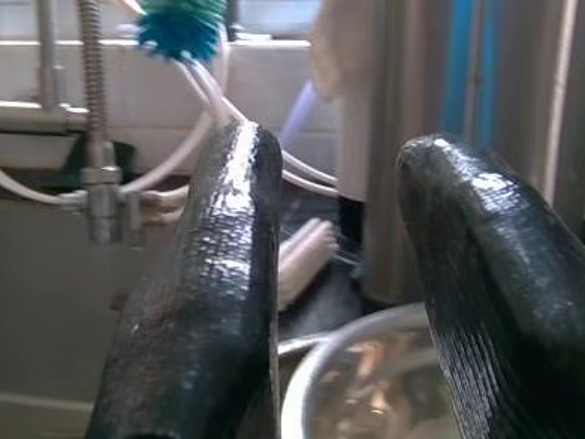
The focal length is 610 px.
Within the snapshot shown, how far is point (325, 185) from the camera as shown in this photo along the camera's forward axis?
1.561ft

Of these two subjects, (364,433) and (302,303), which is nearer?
(364,433)

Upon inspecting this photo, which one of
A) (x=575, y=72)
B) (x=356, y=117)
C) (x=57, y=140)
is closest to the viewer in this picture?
(x=575, y=72)

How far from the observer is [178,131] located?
1.813 ft

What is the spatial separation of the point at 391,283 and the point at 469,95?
0.104 meters

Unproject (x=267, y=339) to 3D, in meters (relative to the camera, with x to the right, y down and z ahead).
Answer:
(-0.002, 0.011, 0.059)

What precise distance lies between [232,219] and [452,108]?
0.773 ft

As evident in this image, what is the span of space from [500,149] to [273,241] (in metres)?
0.234

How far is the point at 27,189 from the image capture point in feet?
1.707

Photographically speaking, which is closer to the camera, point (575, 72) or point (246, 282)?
point (246, 282)

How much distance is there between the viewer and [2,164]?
562 millimetres

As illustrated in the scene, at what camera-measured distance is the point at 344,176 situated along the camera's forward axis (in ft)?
1.387

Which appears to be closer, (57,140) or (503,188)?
(503,188)

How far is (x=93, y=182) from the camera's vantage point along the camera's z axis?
401 millimetres

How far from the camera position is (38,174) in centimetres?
56.0

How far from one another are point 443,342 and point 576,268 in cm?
2.5

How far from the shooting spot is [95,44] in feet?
1.281

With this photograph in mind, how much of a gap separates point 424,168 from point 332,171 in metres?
0.416

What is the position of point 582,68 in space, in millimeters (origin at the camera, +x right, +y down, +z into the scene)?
(129, -67, 266)

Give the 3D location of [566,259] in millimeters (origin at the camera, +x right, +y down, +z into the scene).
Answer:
(28, 4, 63)

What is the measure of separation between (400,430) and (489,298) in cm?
17.3

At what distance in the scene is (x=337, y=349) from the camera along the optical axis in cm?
22.0

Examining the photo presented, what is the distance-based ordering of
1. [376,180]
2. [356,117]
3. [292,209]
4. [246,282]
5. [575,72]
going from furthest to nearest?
1. [292,209]
2. [356,117]
3. [376,180]
4. [575,72]
5. [246,282]
